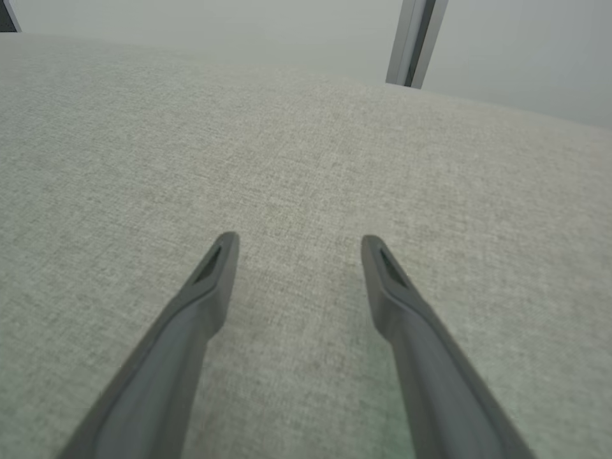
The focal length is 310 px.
[request] the depth at pixel (x=508, y=131)?
[reply] 8.5 inches.
[request] Between pixel (x=538, y=99) and pixel (x=11, y=128), what's closest to the camera?
[reply] The closer one is pixel (x=11, y=128).
[request] In this picture, how far from the camera is pixel (x=429, y=85)?
[reply] It's about 21.1 inches away.
[request] If I'm looking through this camera, how far away is pixel (x=544, y=149)?
[reply] Maybe 7.8 inches.
